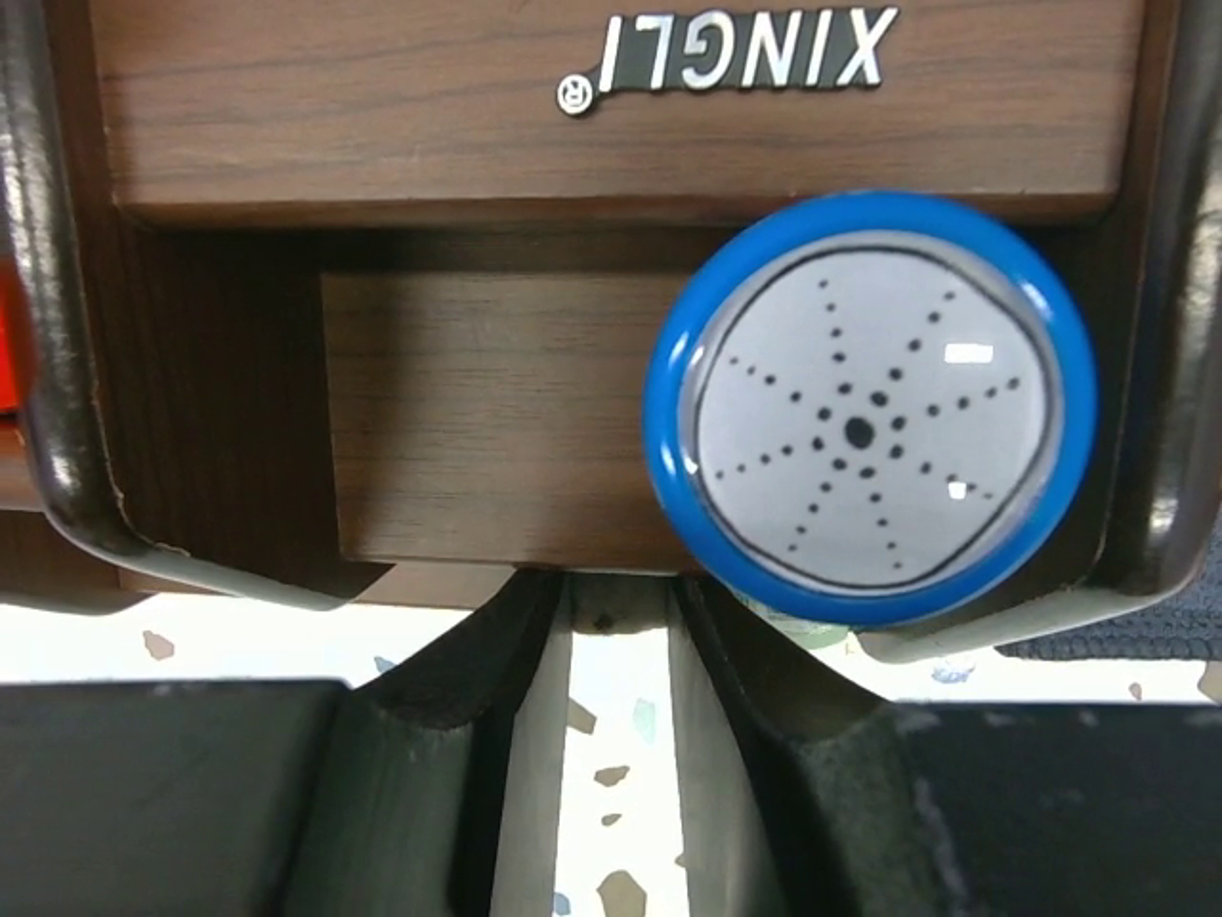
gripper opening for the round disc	1.4 inches.
